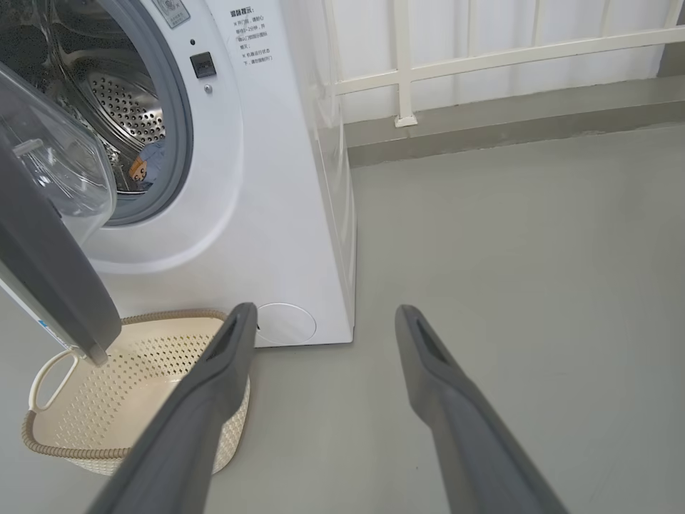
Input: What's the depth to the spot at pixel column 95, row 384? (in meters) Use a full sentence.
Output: The distance from the camera to the spot at pixel column 95, row 384 is 0.539 meters.
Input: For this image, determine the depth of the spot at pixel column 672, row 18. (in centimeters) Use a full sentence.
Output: From the viewpoint of this photo, the spot at pixel column 672, row 18 is 98.2 centimeters away.
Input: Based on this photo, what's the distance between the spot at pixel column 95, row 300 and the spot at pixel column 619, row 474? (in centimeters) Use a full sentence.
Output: Going straight from the spot at pixel column 95, row 300 to the spot at pixel column 619, row 474 covers 53.2 centimeters.
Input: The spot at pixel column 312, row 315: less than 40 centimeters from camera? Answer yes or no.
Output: No
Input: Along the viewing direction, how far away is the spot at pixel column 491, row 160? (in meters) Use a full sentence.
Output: In camera coordinates, the spot at pixel column 491, row 160 has a depth of 1.051 meters.
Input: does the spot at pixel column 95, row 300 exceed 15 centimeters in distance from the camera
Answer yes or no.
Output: Yes
